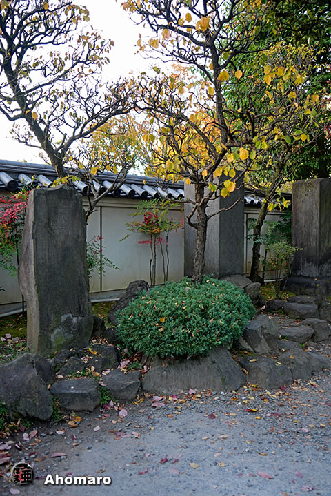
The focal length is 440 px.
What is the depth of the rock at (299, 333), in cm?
555.0
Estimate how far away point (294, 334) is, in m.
5.475
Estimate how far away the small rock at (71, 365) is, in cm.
418.7
